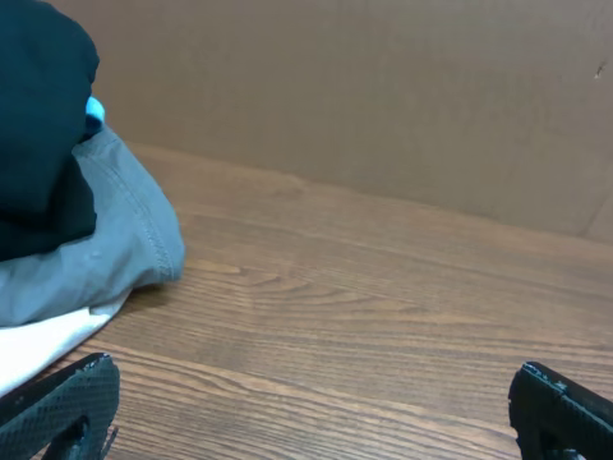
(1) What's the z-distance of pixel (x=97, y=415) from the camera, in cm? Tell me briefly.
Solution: Looking through the camera, pixel (x=97, y=415) is about 8.8 cm away.
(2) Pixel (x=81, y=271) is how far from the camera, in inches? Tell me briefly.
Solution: The distance between the lens and pixel (x=81, y=271) is 11.1 in.
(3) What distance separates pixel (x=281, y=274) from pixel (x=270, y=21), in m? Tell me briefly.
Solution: The direct distance between pixel (x=281, y=274) and pixel (x=270, y=21) works out to 0.321 m.
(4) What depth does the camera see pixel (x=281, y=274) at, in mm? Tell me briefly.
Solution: The estimated depth of pixel (x=281, y=274) from the camera is 412 mm.
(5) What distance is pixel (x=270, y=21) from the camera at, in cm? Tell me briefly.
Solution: The depth of pixel (x=270, y=21) is 51.5 cm.
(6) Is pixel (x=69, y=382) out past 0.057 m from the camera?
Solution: yes
